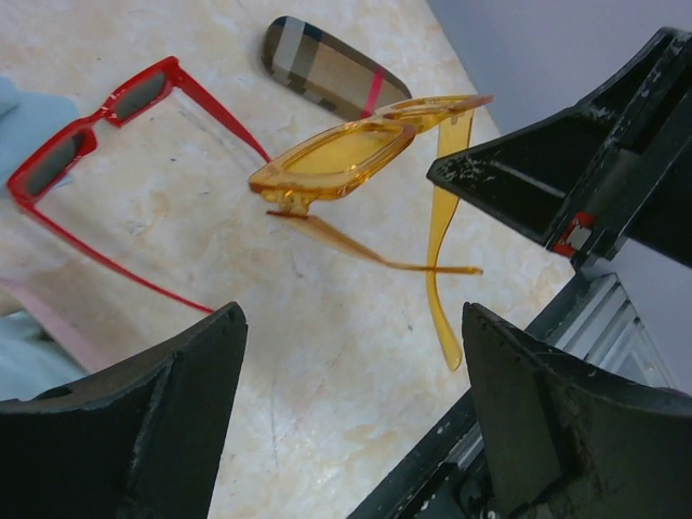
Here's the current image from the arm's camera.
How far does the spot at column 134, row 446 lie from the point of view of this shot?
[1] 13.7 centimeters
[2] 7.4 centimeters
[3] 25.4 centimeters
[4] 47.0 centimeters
2

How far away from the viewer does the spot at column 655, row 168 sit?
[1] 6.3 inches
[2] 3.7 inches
1

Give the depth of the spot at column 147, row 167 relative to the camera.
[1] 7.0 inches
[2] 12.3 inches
2

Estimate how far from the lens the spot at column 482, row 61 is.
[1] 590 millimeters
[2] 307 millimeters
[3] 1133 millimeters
1

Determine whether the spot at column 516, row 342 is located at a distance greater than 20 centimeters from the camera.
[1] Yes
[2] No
2

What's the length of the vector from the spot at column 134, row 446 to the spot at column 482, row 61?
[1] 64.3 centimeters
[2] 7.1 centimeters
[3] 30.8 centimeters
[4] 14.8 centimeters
1

